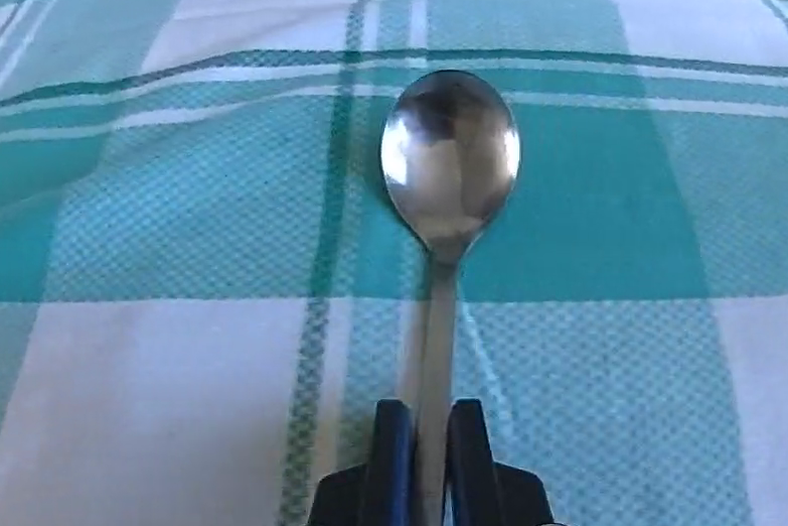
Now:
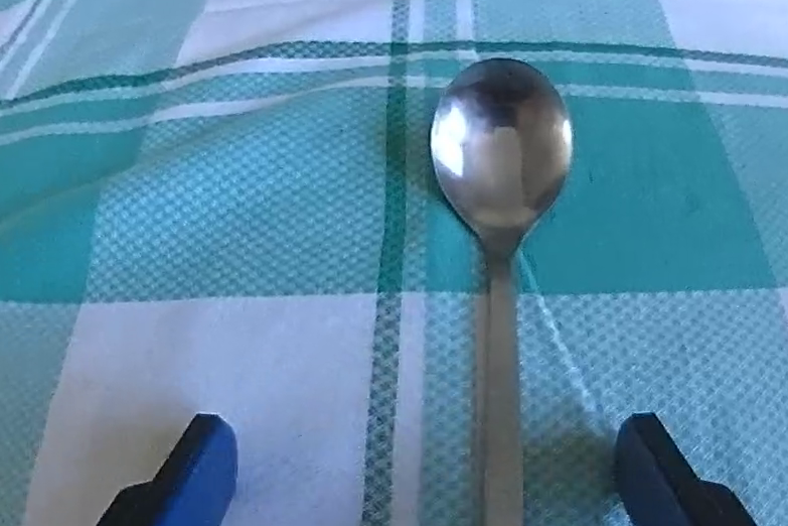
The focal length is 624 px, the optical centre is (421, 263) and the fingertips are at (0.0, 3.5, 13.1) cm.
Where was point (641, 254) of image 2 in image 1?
[578, 262]
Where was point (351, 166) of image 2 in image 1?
[293, 174]
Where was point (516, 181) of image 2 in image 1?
[455, 191]
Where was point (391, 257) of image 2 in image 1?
[325, 263]
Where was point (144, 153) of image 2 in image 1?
[104, 159]
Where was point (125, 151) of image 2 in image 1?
[87, 157]
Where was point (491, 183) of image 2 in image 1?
[432, 192]
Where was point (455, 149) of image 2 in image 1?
[400, 159]
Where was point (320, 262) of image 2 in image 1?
[258, 267]
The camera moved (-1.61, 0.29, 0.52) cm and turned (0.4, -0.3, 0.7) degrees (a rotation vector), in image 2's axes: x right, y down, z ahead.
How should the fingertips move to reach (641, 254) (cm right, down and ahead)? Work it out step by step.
In image 1: (578, 262)
Lens distortion: too large to triangulate
Estimated depth ≈ 14.7 cm
Right of the camera ≈ 5.4 cm
Down from the camera ≈ -0.2 cm
From the fingertips = (right, down, depth) − fingertips = (5.4, -0.2, 14.7) − (0.0, 3.5, 13.1) = (5.4, -3.7, 1.6) cm
Would the fingertips close on that exact spot? no
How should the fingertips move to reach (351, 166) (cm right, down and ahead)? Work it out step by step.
In image 1: (293, 174)
Lens distortion: small
Without the rotation = (293, 174) rotated by (-0.4, 0.3, -0.7) degrees = (295, 180)
Parallax in x = 295 − 351 = -56 px
Pixels from centre = 295 − 421 = -126 px
Depth = (focal length × move right − pixels from centre × move ahead) ÷ parallax = (624 × (-1.61) − (-126) × 0.52) ÷ (-56) = (-1004.64 − (-65.52)) ÷ (-56) = -939.12 ÷ (-56) = 16.8 cm
Right of the camera = (x − centre x) × depth ÷ focal length = (351 − 421) × 16.8 ÷ 624 = -1.9 cm
Down from the camera = (y − centre y) × depth ÷ focal length = (166 − 263) × 16.8 ÷ 624 = -2.6 cm
From the fingertips = (right, down, depth) − fingertips = (-1.9, -2.6, 16.8) − (0.0, 3.5, 13.1) = (-1.9, -6.1, 3.7) cm
Would the fingertips close on that exact spot? no
